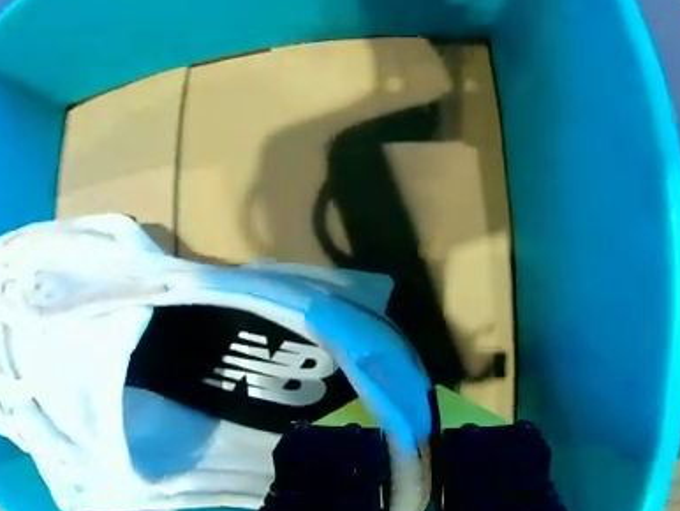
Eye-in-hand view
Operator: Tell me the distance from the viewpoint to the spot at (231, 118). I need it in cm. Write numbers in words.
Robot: Twenty-three centimetres
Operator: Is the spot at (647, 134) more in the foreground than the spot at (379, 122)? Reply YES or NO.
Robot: YES
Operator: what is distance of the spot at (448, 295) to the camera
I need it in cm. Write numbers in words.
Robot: Twenty centimetres
